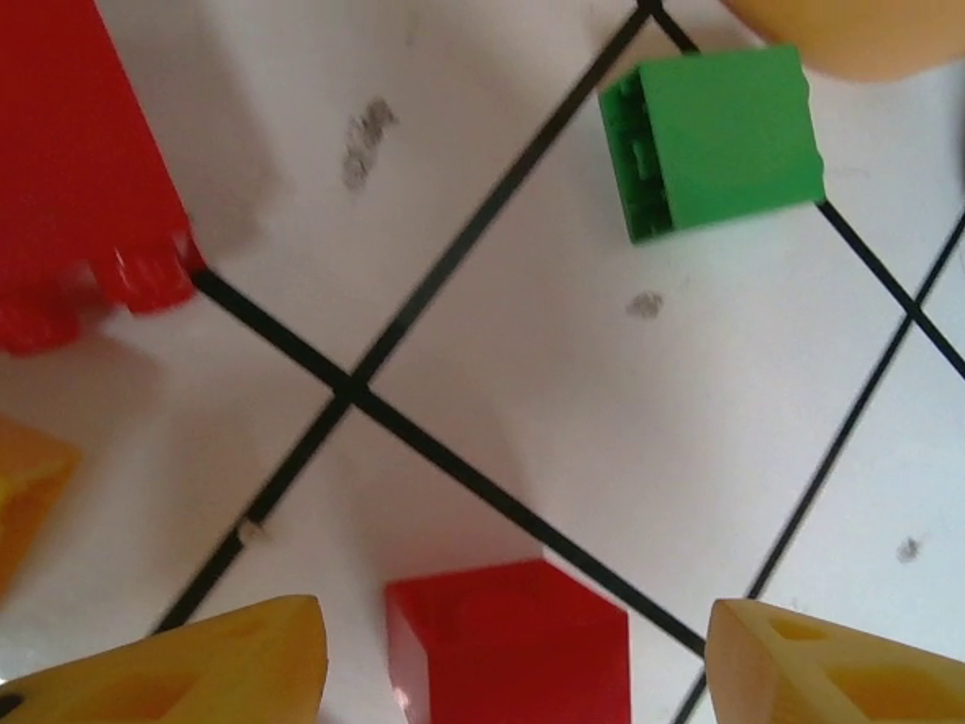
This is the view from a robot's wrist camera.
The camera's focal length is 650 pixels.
### From the camera's viewpoint, on which side of the green lego @ x=718, y=140 is the small red lego @ x=507, y=662 located: left or right?
Left

### With only leftward moves allowed in the camera's view, which of the green lego @ x=718, y=140 or the small red lego @ x=507, y=662 should be moved to close the gap between them?
The green lego

### If you scatter-plot the objects' pixel coordinates on matplotlib's default y-up axes without inverting them, which of the green lego @ x=718, y=140 or the small red lego @ x=507, y=662 is plotted higher?
The small red lego

